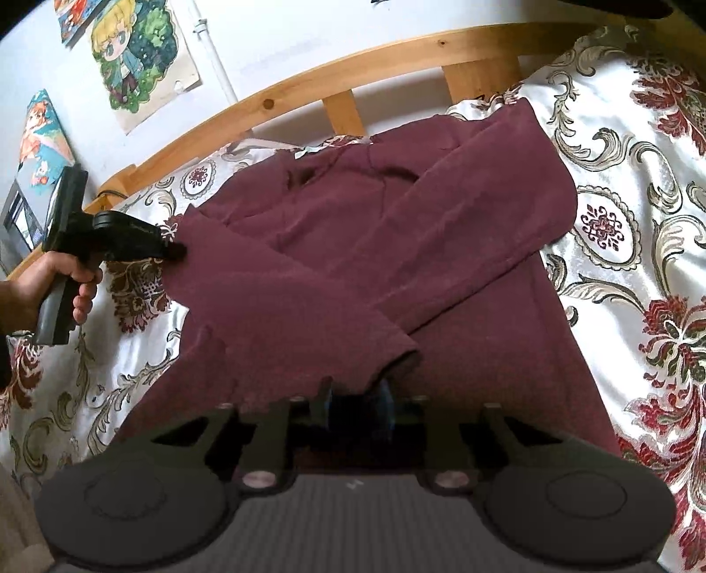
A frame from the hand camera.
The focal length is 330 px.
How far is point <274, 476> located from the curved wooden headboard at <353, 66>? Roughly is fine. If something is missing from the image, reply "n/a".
50 cm
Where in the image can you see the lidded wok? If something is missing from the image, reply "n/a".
n/a
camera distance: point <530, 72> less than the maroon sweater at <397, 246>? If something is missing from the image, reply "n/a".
No
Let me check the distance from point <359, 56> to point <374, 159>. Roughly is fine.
22 cm
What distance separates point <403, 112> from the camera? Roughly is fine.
44 cm
